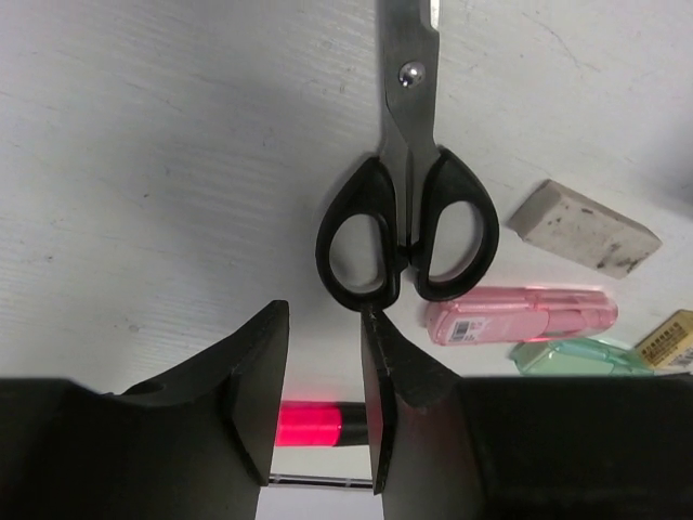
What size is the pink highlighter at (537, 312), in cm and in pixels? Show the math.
Physical size ≈ 8.4 cm
Edge pixels: (425, 318), (616, 309)
Size in the image = √((616 − 425)² + (318 − 309)²) = 191 px
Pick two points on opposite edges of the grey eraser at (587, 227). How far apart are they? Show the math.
Physical size ≈ 2.3 cm
Edge pixels: (571, 260), (599, 204)
Size in the image = √((599 − 571)² + (260 − 204)²) = 63 px
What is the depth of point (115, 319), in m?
0.169
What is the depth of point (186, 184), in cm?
13.2
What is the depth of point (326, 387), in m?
0.218
